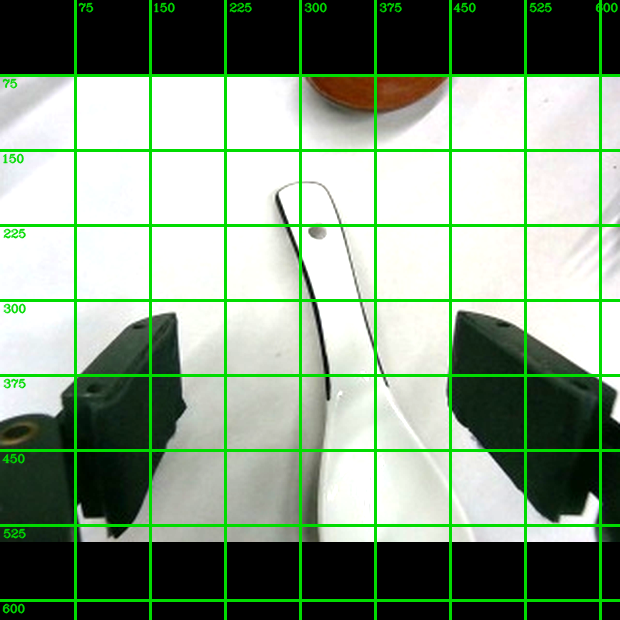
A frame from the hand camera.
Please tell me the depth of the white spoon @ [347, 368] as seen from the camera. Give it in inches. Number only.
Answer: 4.8
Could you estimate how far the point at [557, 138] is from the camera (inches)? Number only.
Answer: 6.4
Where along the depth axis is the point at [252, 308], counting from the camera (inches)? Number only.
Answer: 5.2
